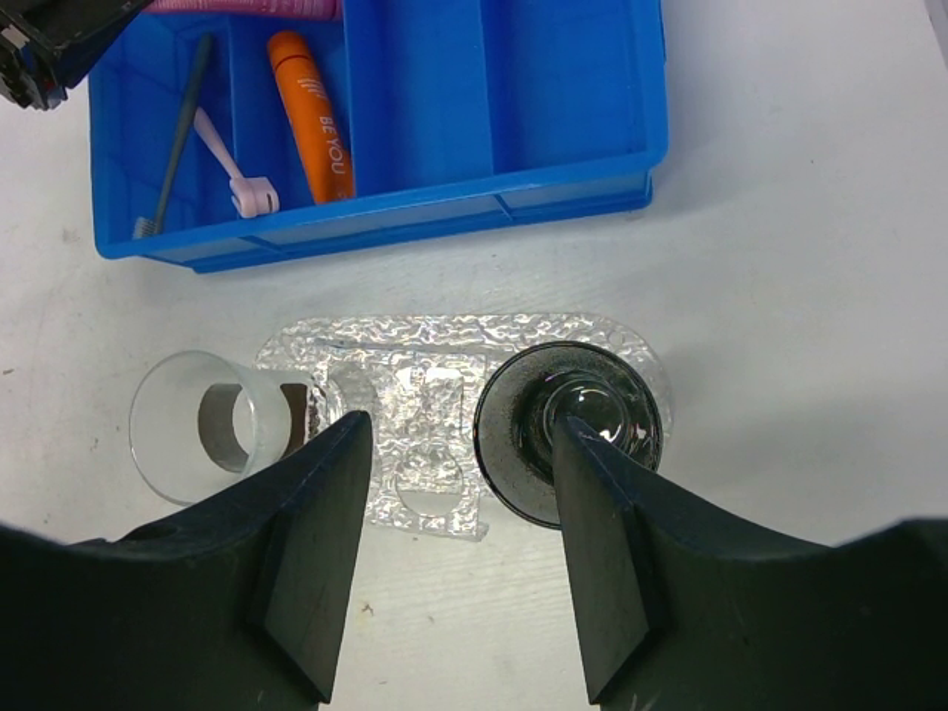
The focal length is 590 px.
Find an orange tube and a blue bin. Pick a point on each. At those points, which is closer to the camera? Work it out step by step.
Orange tube: pixel (328, 163), depth ≈ 38.0 cm
Blue bin: pixel (489, 114), depth ≈ 33.1 cm
Comparison: 33.1 < 38.0
Answer: blue bin
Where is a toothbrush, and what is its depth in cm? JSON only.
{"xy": [255, 199], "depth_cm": 32.4}
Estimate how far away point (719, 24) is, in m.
0.350
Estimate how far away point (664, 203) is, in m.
0.355
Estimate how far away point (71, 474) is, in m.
0.472
